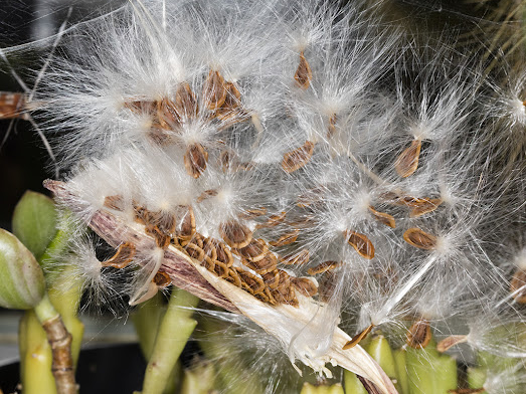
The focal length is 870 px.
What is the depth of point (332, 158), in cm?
15.5
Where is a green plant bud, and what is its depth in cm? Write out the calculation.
Location: (34, 221)
Endpoints: (33, 191), (37, 258)
Apparent span = sqrt((37 - 33)**2 + (258 - 191)**2) = 67 px
True span ~ 1.2 cm
Distance = focal length * true span / apparent span = 870 * 1.2 / 67 = 15.6 cm
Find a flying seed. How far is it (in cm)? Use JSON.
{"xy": [419, 204], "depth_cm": 15.2}
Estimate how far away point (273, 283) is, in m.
0.15
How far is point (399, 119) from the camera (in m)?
0.16
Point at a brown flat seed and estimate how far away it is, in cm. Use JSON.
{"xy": [214, 89], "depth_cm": 14.8}
